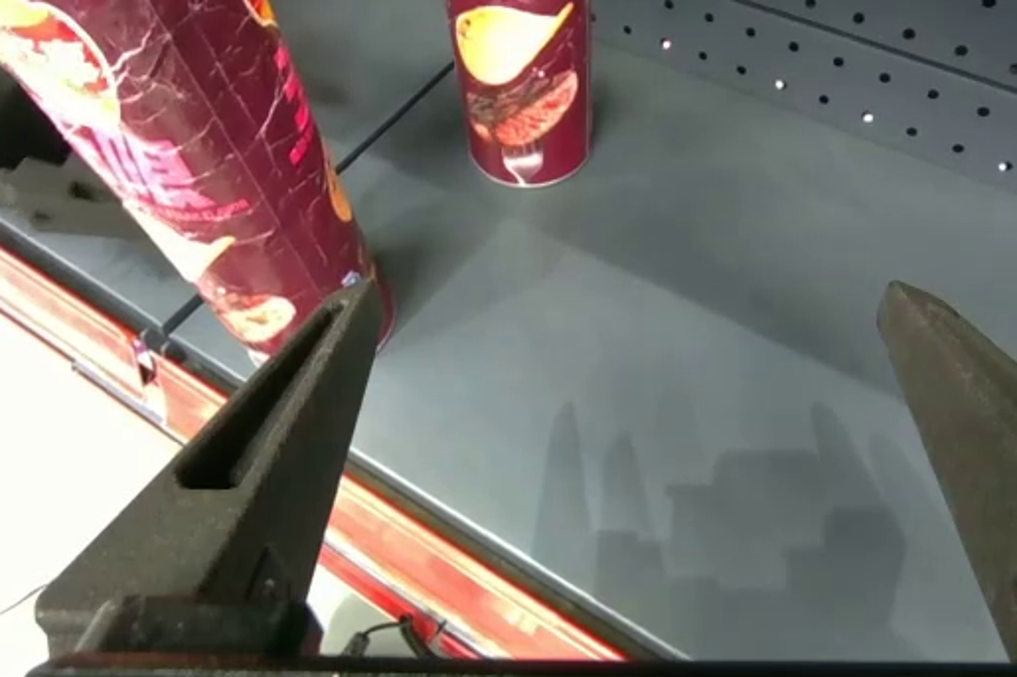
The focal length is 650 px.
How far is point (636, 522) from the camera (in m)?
0.245
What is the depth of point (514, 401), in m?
0.271
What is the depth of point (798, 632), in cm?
22.6
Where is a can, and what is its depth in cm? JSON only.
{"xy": [516, 6], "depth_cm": 25.1}
